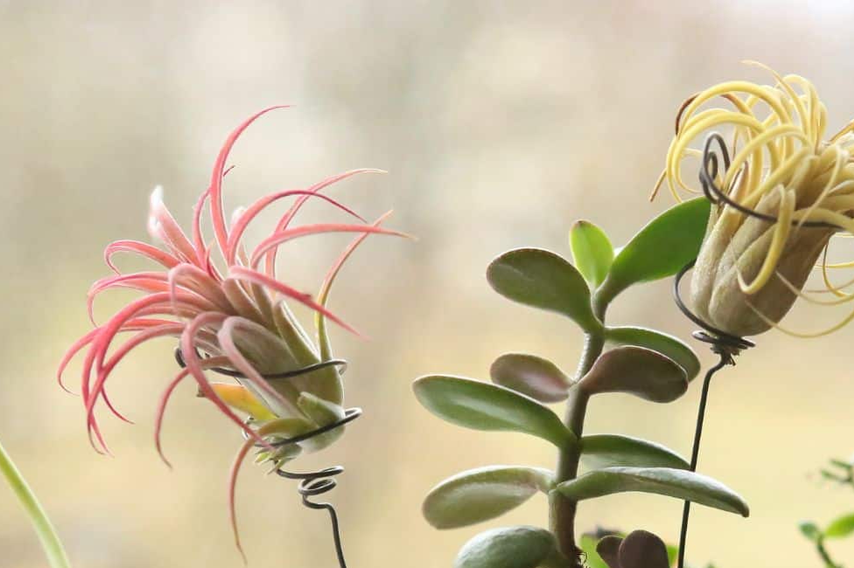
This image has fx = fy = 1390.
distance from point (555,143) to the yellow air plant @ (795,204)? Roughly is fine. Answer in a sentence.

The segment joining point (555,143) and the yellow air plant @ (795,204) has a length of 201 mm.

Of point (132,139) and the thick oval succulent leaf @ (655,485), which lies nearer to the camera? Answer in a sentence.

Comparing point (132,139) and the thick oval succulent leaf @ (655,485), the smaller distance from the camera belongs to the thick oval succulent leaf @ (655,485).

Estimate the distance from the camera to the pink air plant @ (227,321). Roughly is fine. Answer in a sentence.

Seen from the camera, the pink air plant @ (227,321) lies at a depth of 333 mm.

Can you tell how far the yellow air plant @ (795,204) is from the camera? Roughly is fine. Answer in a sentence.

In this image, the depth of the yellow air plant @ (795,204) is roughly 353 mm.

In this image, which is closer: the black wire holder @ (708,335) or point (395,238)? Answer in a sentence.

Weighing the black wire holder @ (708,335) against point (395,238) for camera distance, the nearer is the black wire holder @ (708,335).

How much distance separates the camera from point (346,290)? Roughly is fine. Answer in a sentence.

Relative to the camera, point (346,290) sits at a depth of 520 mm.

